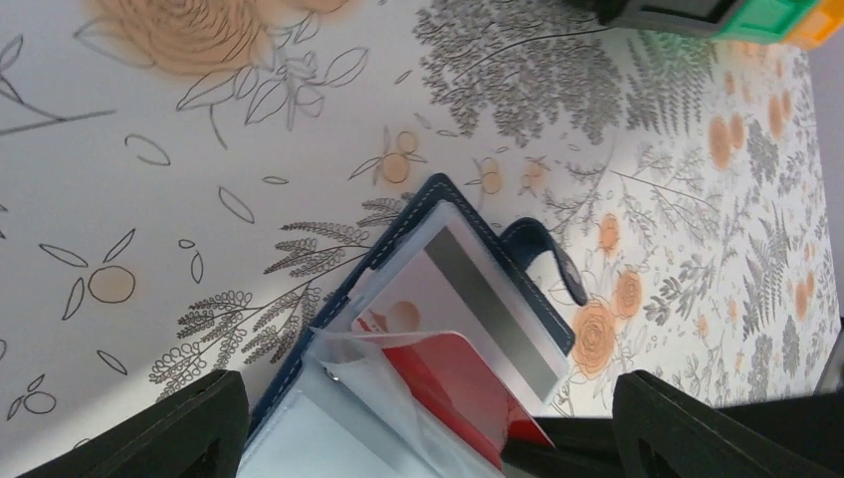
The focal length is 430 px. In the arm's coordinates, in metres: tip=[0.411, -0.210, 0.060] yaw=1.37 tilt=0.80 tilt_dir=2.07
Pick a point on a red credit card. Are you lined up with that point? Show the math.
Red credit card: pixel (458, 388)
Going straight down, the gripper lands at: (368, 368)
Offset right in the picture ≈ 0.021 m
Offset up in the picture ≈ -0.007 m
Picture right, in the arm's axes = (cos(yaw), sin(yaw)) = (cos(1.37), sin(1.37)) = (0.199, 0.980)
Picture up, in the arm's axes = (-sin(yaw), cos(yaw)) = (-0.980, 0.199)
Move = offset right * picture right + offset up * picture up = 0.021 * (0.199, 0.980) + (-0.007) * (-0.980, 0.199) = (0.011, 0.019) m
Target = tip + move = (0.411, -0.210) + (0.011, 0.019) = (0.422, -0.191) m
Distance to move = sqrt(0.011^2 + 0.019^2) = 0.022 m
Lined up (within 0.02 m)? 0.022 >= 0.02, so no
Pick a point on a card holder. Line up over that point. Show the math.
Card holder: pixel (526, 239)
Going straight down, the gripper lands at: (368, 368)
Offset right in the picture ≈ 0.090 m
Offset up in the picture ≈ 0.037 m
Picture right, in the arm's axes = (cos(yaw), sin(yaw)) = (cos(1.37), sin(1.37)) = (0.199, 0.980)
Picture up, in the arm's axes = (-sin(yaw), cos(yaw)) = (-0.980, 0.199)
Move = offset right * picture right + offset up * picture up = 0.090 * (0.199, 0.980) + 0.037 * (-0.980, 0.199) = (-0.018, 0.096) m
Target = tip + move = (0.411, -0.210) + (-0.018, 0.096) = (0.393, -0.114) m
Distance to move = sqrt((-0.018)^2 + 0.096^2) = 0.098 m
Lined up before the move (within 0.02 m)? 0.098 >= 0.02, so no
